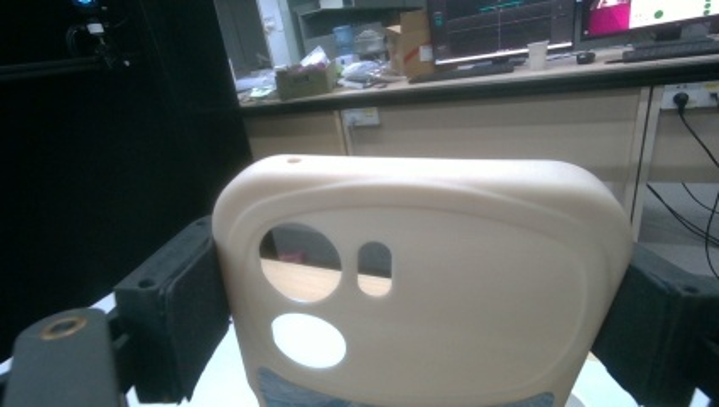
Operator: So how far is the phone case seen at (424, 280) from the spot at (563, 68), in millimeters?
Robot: 1577 millimeters
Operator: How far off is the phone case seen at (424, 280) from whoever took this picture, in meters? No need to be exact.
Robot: 0.07 meters
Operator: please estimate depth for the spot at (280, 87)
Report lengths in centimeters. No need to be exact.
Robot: 179 centimeters
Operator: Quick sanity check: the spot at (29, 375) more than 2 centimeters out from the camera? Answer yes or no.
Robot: yes
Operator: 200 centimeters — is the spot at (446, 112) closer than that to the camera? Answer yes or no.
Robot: yes
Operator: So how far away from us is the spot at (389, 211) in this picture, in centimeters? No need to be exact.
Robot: 7 centimeters
